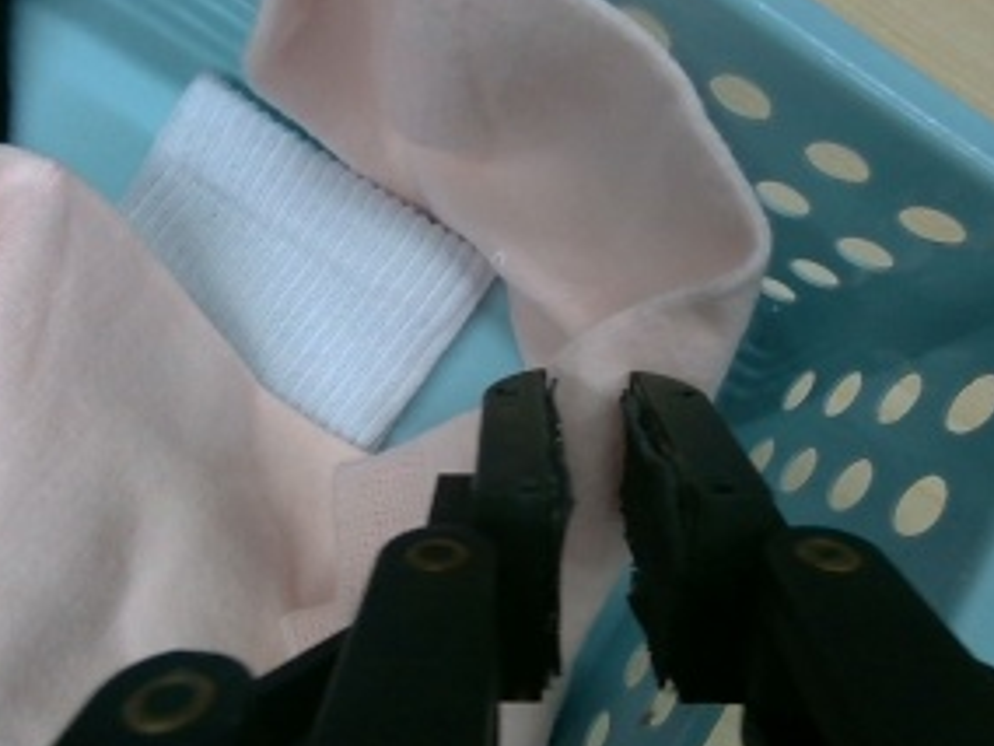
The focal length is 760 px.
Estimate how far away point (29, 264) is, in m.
0.115
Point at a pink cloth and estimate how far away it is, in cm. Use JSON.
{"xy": [64, 509], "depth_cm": 11.5}
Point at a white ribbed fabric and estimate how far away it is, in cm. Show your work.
Location: (337, 285)
Endpoints: (143, 169), (433, 359)
Apparent span = sqrt((433 - 143)^2 + (359 - 169)^2) = 347 px
True span ≈ 6.8 cm
Distance = focal length * true span / apparent span = 760 * 6.8 / 347 = 14.9 cm
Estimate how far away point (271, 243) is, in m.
0.150
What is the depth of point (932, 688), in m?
0.053
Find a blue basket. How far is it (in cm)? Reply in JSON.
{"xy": [939, 397], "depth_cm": 10.5}
